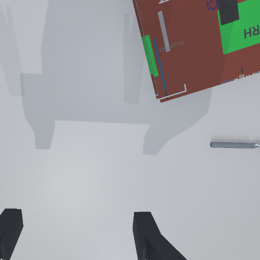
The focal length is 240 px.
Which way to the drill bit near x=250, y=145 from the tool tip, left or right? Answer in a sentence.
To line up with the drill bit near x=250, y=145, the gripper must shift right.
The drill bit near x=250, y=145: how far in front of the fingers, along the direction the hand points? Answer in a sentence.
Along the gripper's pointing direction, the drill bit near x=250, y=145 lies ahead of the fingertips by 42mm.
